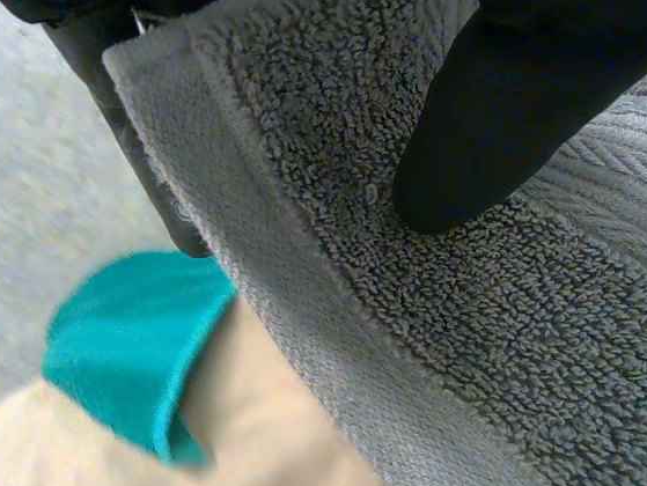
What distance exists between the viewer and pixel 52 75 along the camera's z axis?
0.515 metres

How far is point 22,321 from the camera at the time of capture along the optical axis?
1.787 ft

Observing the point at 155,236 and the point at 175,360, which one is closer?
the point at 175,360

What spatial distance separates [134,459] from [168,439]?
2.9 cm

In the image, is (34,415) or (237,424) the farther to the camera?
(34,415)

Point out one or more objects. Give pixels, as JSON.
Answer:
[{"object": "towel", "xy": [435, 308]}]

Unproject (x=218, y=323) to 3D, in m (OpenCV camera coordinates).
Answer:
(-0.057, 0.043, 0.245)

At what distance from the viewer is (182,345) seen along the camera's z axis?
0.227m

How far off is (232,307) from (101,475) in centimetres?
10.0

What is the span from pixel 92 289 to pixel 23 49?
30.9 cm

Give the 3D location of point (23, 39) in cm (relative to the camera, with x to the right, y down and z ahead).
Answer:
(-33.3, -22.6, 49.8)

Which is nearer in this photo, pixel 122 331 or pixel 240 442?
pixel 240 442

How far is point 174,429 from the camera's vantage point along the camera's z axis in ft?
0.683

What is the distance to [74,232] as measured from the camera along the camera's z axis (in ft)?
1.810

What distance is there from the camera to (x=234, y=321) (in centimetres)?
24.5

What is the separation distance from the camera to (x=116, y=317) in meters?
0.278

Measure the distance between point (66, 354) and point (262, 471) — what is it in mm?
155

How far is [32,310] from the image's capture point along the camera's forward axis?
54.8 centimetres
